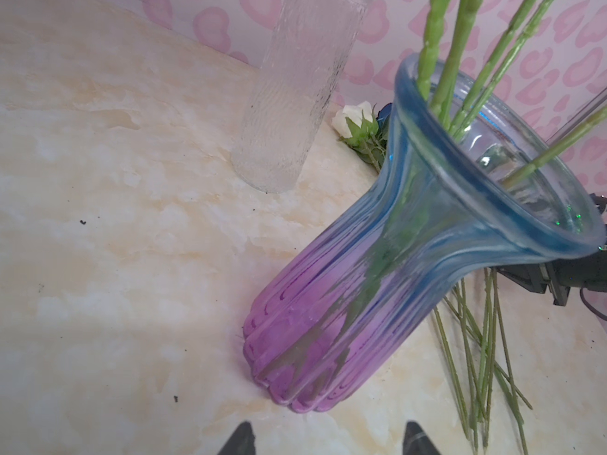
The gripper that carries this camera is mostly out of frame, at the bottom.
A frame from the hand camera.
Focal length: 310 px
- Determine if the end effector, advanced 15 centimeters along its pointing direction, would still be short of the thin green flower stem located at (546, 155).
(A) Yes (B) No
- B
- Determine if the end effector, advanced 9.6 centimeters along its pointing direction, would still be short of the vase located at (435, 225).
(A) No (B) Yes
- A
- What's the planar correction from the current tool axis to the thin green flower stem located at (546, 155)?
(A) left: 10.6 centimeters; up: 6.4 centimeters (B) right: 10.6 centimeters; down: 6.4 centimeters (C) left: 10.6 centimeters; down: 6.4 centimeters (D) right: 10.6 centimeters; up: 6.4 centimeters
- D
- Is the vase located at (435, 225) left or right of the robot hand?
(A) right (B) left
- A
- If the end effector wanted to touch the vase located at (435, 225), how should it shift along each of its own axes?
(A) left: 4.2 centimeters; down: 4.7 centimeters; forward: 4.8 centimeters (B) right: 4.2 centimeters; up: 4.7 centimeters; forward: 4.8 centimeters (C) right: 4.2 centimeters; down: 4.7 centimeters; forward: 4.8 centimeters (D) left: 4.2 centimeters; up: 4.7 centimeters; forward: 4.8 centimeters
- B
